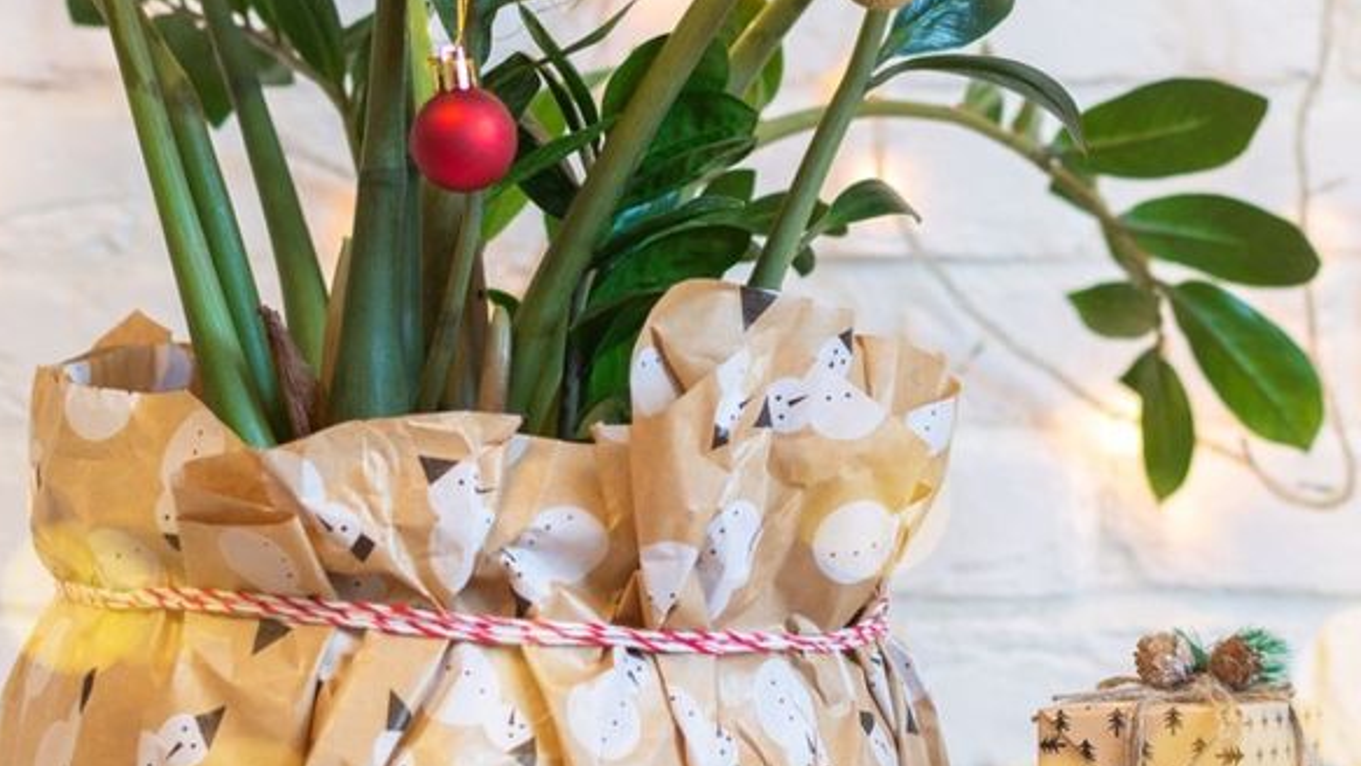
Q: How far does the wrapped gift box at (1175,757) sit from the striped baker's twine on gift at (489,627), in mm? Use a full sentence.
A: The distance of the striped baker's twine on gift at (489,627) from the wrapped gift box at (1175,757) is about 199 millimetres.
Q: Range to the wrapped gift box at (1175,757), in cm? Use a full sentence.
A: The wrapped gift box at (1175,757) sits 112.2 centimetres from the camera.
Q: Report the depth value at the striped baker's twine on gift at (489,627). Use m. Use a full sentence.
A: In this image, the depth of the striped baker's twine on gift at (489,627) is roughly 1.060 metres.
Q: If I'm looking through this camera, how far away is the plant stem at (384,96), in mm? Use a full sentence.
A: The plant stem at (384,96) appears at a camera distance of 1124 millimetres.
